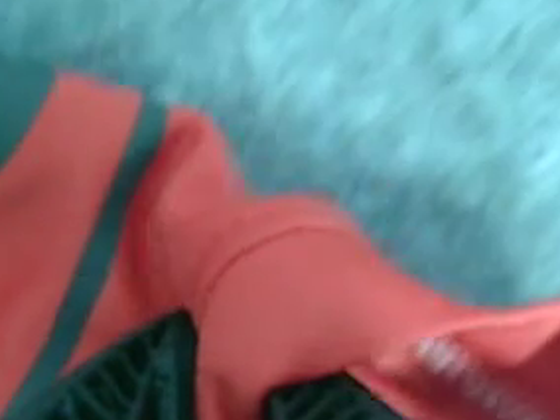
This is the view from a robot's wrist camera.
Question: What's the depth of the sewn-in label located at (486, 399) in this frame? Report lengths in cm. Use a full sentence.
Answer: In camera coordinates, the sewn-in label located at (486, 399) has a depth of 12.1 cm.

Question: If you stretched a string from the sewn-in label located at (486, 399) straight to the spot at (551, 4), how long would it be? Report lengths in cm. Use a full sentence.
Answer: The actual distance between the sewn-in label located at (486, 399) and the spot at (551, 4) is close to 5.7 cm.

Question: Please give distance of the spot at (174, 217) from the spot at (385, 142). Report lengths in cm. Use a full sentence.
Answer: The spot at (174, 217) and the spot at (385, 142) sit about 3.3 cm from each other.

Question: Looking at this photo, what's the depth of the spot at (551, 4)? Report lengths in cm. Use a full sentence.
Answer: Looking through the camera, the spot at (551, 4) is about 13.0 cm away.

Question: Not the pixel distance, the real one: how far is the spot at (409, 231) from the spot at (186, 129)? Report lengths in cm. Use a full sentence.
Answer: The segment joining the spot at (409, 231) and the spot at (186, 129) has a length of 3.6 cm.

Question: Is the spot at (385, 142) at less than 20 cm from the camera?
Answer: Yes.

